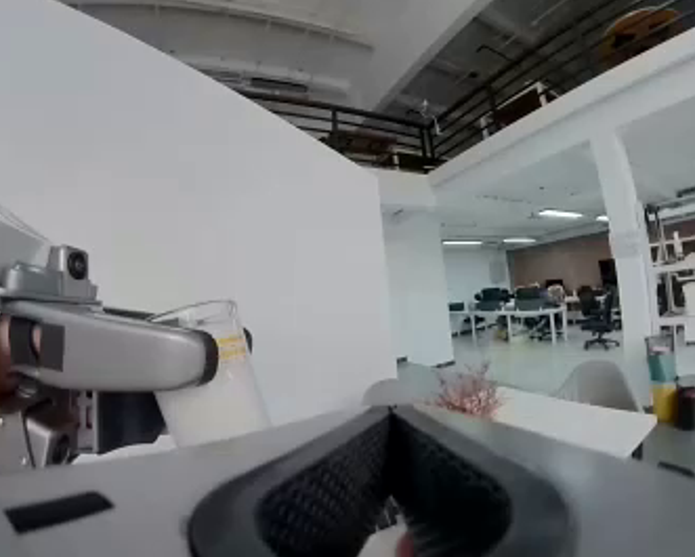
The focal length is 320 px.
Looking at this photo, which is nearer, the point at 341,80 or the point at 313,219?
the point at 313,219

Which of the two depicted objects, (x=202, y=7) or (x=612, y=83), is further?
(x=202, y=7)

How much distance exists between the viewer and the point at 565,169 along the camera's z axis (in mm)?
3052

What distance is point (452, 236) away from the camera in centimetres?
666.9

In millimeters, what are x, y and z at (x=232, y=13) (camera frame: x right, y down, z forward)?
(-2058, -4358, 4205)

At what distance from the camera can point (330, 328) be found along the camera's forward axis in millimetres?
1709

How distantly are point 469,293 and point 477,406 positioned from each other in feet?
22.107

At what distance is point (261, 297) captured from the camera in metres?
1.434

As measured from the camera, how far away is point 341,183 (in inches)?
77.11

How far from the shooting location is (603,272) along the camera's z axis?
5818mm

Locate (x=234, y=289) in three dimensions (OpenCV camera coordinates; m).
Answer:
(-0.487, 0.048, 1.343)

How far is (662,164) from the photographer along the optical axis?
263.9cm

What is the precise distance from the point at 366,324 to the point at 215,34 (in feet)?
20.203

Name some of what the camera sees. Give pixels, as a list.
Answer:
- cup [227, 396]

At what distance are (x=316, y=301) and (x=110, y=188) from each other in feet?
3.489

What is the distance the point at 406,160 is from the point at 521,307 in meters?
4.145

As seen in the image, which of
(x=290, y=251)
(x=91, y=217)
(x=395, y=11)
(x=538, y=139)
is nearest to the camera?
(x=91, y=217)

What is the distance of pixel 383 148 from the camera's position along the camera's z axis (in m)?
4.610
